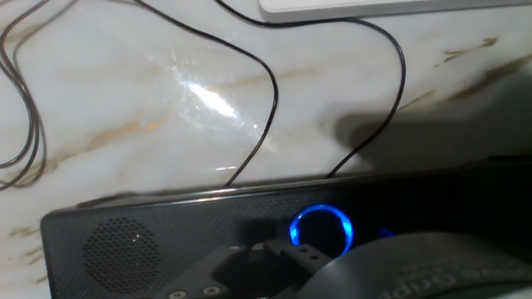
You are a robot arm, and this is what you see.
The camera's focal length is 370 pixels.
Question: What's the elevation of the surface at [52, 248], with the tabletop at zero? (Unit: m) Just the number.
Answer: 0.067

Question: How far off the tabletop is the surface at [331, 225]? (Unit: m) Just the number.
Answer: 0.064

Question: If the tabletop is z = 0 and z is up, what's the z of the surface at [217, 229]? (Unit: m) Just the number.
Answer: 0.064

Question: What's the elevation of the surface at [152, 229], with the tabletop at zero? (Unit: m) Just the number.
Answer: 0.066

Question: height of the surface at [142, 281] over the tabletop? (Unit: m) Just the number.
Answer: 0.066

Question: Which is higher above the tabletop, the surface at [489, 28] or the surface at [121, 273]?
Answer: surface at [121, 273]

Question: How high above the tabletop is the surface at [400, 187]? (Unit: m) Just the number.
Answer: 0.059

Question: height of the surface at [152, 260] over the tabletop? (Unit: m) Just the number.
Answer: 0.066

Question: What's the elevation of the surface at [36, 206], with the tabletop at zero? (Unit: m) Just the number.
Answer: 0.000

